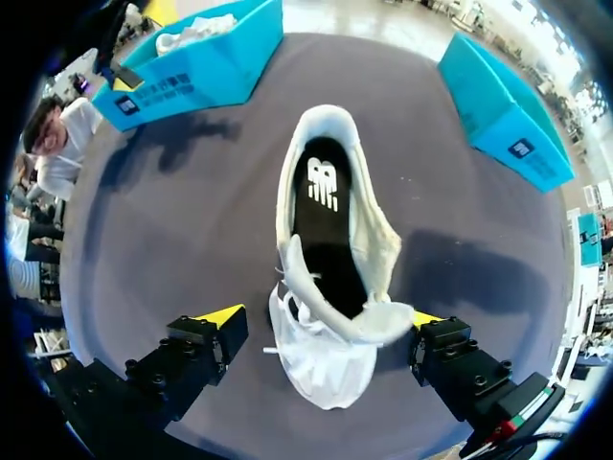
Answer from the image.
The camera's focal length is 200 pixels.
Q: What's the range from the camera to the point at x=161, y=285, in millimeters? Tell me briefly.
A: 209 mm from the camera.
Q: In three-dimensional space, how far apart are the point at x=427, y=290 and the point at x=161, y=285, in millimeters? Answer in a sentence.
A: It's about 359 mm.
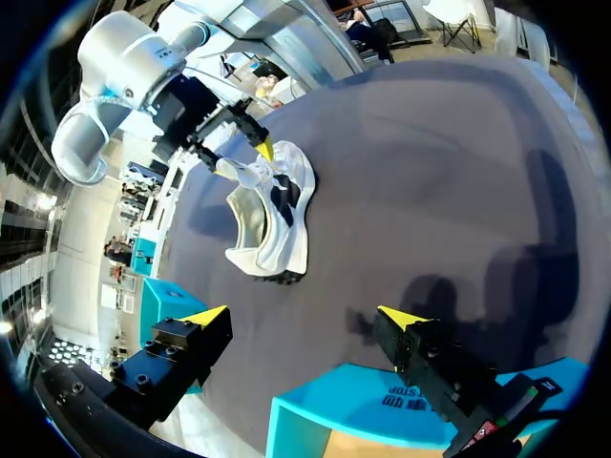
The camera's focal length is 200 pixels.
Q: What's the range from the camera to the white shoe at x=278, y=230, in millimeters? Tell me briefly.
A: 299 mm from the camera.
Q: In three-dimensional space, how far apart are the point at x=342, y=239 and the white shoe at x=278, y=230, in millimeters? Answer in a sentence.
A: It's about 98 mm.
